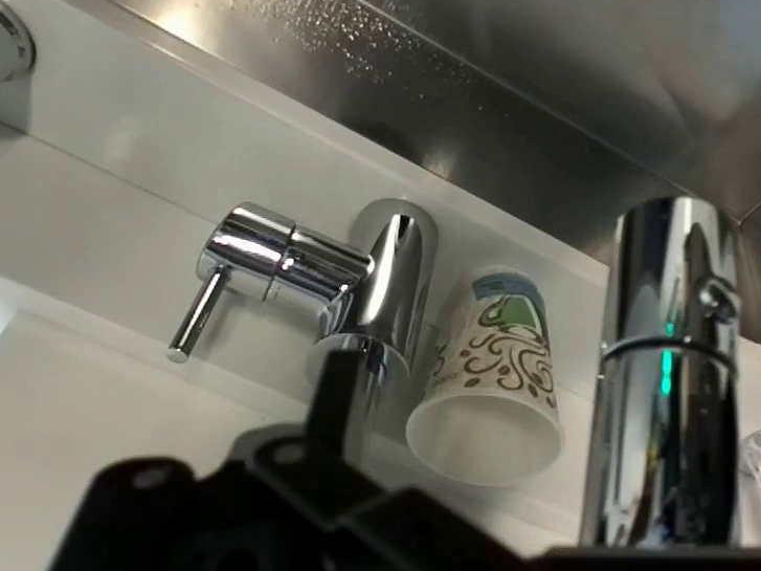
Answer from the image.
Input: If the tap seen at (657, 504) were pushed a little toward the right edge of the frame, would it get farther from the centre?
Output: yes
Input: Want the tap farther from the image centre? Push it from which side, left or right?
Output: left
